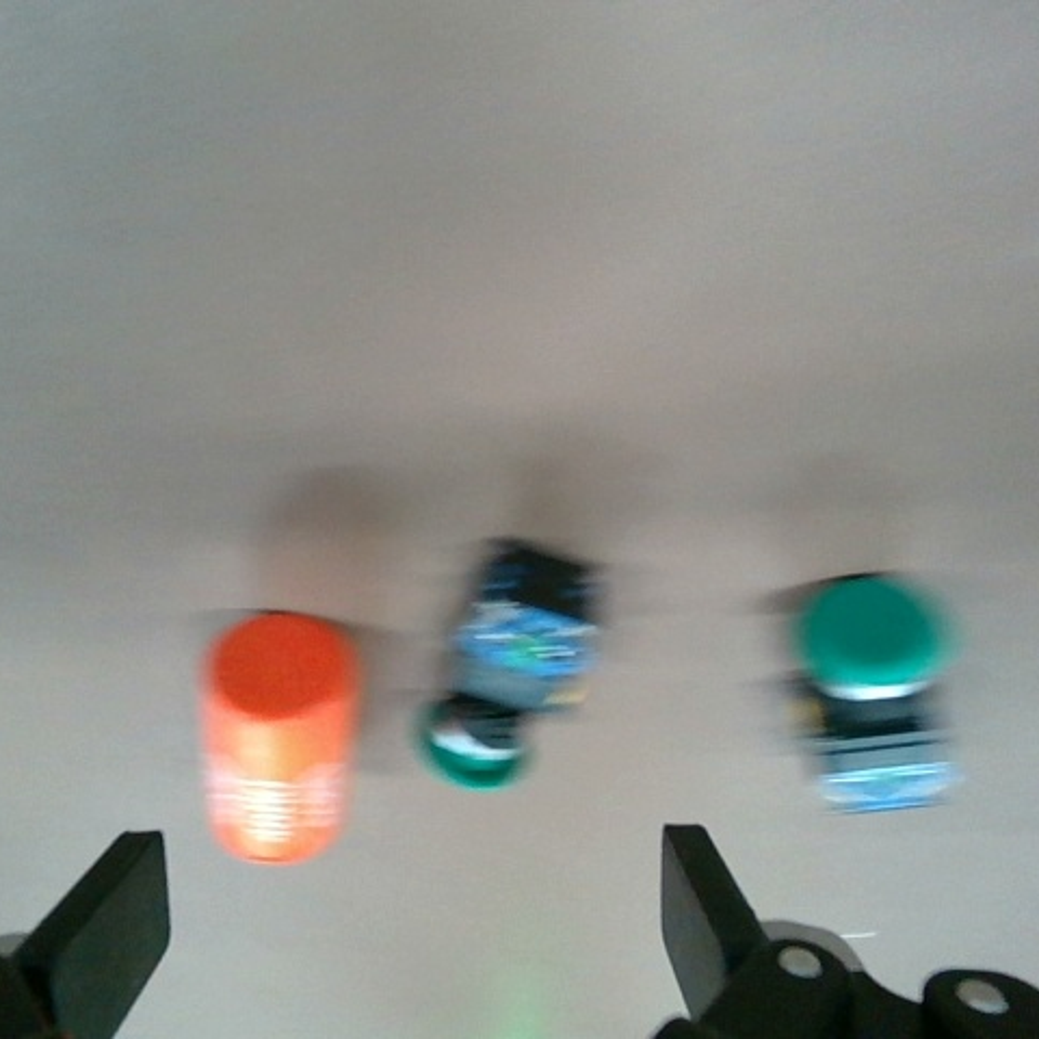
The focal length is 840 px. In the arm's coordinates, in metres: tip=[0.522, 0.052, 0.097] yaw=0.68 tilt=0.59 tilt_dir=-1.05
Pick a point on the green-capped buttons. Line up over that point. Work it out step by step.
Green-capped buttons: pixel (509, 652)
Spot straight below the gripper: (473, 517)
Error right in the picture ≈ 0.013 m
Error up in the picture ≈ -0.026 m
Picture right, in the arm's axes = (cos(yaw), sin(yaw)) = (cos(0.68), sin(0.68)) = (0.778, 0.629)
Picture up, in the arm's axes = (-sin(yaw), cos(yaw)) = (-0.629, 0.778)
Move = error right × picture right + error up × picture up = 0.013 × (0.778, 0.629) + (-0.026) × (-0.629, 0.778) = (0.026, -0.012) m
Target = tip + move = (0.522, 0.052) + (0.026, -0.012) = (0.548, 0.040) m
Length of the move = √(0.026² + (-0.012)²) = 0.029 m
Lined up before the move (within 0.02 m)? 0.029 ≥ 0.02, so no
